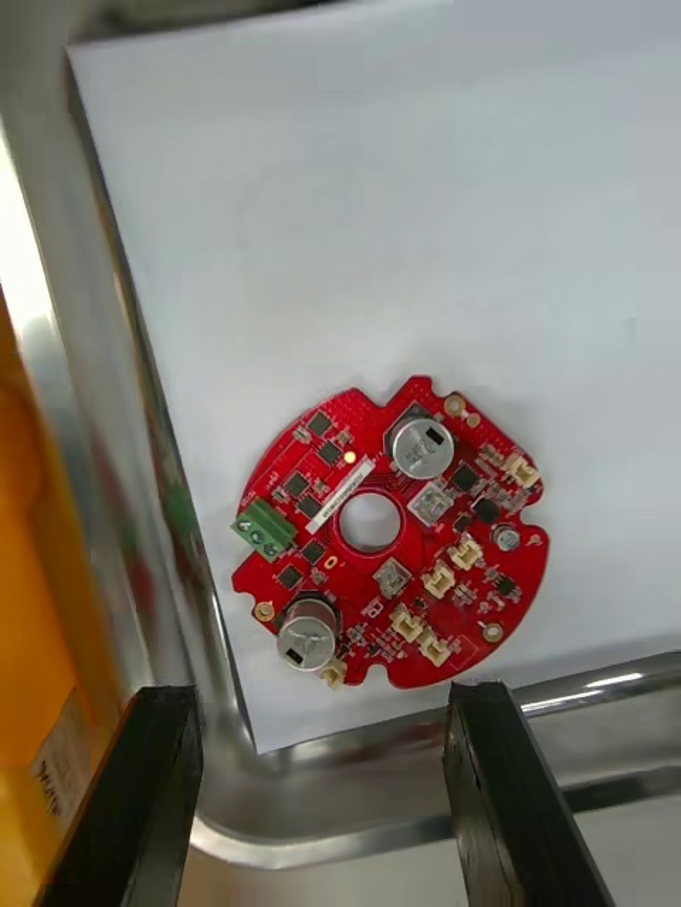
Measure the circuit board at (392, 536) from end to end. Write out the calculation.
True span: about 8.8 cm
Edge pixels: (281, 648), (500, 429)
Apparent span = sqrt((500 - 281)^2 + (648 - 429)^2) = 310 px
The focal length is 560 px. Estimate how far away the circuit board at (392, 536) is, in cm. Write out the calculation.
Depth = focal length * true span / apparent span = 560 * 8.8 / 310 = 15.9 cm
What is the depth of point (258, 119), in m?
0.149
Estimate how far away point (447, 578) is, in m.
0.165
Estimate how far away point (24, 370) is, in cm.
14.4
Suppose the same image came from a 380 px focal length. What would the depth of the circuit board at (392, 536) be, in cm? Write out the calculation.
Depth = focal length * true span / apparent span = 380 * 8.8 / 310 = 10.8 cm
